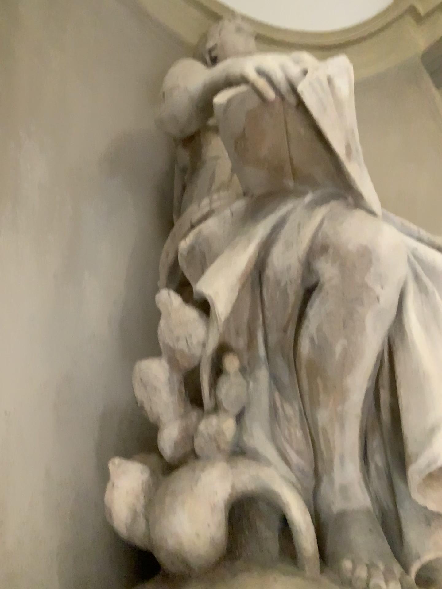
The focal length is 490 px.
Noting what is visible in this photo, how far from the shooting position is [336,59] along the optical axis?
1.45 m

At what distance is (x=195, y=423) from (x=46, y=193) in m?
1.14

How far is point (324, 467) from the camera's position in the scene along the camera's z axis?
1.54m

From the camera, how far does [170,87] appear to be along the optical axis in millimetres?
2039

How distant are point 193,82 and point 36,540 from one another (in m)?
1.78

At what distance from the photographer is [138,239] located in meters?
2.48

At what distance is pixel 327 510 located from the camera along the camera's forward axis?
1.53 m

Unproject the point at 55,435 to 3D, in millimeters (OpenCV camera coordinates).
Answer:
(-569, 485, 1689)

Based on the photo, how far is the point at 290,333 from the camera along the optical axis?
150 centimetres

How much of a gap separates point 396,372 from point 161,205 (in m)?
1.70

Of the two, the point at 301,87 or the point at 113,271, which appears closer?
the point at 301,87

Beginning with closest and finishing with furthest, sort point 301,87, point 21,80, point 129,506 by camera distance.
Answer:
point 301,87, point 129,506, point 21,80

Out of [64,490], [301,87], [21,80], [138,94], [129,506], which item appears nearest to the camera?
[301,87]

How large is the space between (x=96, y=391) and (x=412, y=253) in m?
1.26

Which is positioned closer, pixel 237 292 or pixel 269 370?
pixel 237 292

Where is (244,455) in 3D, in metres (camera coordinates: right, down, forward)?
(0.07, 0.48, 1.46)

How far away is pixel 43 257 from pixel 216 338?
835 millimetres

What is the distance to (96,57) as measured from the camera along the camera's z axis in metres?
2.68

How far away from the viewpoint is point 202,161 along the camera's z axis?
2244 millimetres

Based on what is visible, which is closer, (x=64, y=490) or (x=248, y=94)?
(x=248, y=94)

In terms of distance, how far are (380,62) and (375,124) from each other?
658mm

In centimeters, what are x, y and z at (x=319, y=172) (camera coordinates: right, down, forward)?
(30, -37, 153)

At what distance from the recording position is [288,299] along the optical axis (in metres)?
1.45
